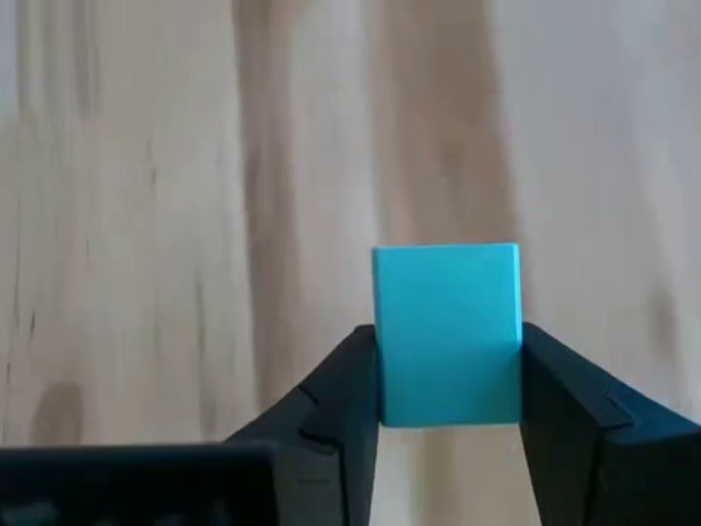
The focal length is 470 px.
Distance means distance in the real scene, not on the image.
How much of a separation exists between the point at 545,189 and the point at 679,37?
0.070m

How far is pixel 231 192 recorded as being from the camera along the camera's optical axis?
165 millimetres

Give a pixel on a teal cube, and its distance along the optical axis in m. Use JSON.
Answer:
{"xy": [449, 329], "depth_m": 0.094}

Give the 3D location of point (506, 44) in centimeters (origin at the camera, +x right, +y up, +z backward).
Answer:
(5.3, 7.4, -15.7)

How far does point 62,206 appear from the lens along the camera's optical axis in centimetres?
17.4

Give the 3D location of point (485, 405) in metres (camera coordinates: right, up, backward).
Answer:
(0.027, -0.028, -0.092)

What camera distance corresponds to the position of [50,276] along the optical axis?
0.172 m

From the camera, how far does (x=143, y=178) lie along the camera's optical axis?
17.1 centimetres

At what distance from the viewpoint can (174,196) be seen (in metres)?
0.168

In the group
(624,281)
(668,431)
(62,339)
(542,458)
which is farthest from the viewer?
(62,339)

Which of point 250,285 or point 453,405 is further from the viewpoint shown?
point 250,285

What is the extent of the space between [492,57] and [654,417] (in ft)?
0.435

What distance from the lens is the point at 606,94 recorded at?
0.150m

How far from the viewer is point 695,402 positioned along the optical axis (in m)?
0.137

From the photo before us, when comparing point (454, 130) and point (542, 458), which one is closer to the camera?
point (542, 458)

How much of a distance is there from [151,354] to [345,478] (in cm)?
11.1

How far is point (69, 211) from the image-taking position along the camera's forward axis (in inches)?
6.83

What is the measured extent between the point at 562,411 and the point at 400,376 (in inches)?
1.33
